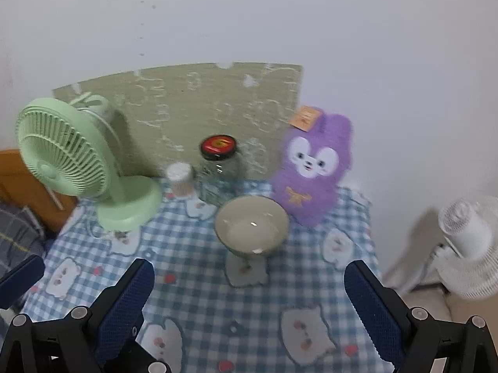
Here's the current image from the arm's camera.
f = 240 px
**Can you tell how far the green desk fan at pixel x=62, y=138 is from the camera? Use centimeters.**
25.7cm.

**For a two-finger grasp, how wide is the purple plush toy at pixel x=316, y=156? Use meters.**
0.115m.

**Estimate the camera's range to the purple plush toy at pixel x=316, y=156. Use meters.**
0.408m.

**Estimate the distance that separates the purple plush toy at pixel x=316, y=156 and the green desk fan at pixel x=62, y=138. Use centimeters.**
41.0cm.

